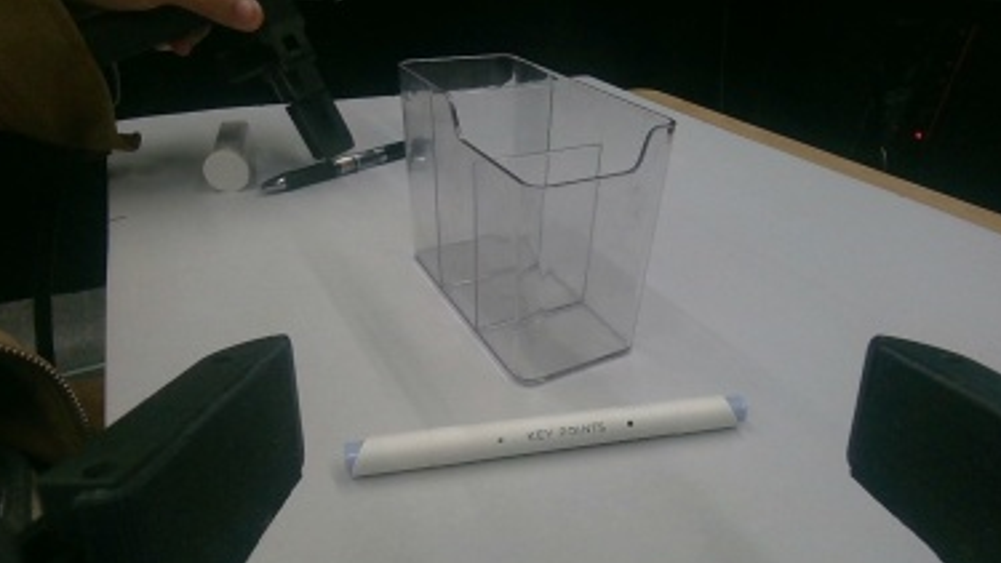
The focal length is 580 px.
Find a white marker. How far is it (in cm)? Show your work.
Pixel: (548, 433)
Edge pixels: (345, 459), (742, 410)
Span in the image = √((742 − 345)² + (459 − 410)²) = 400 px
Real span ≈ 14.4 cm
Depth = focal length × real span ÷ span in the image = 580 × 14.4 ÷ 400 = 20.9 cm
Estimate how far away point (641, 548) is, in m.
0.177
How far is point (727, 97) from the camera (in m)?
1.533
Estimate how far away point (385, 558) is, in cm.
17.1
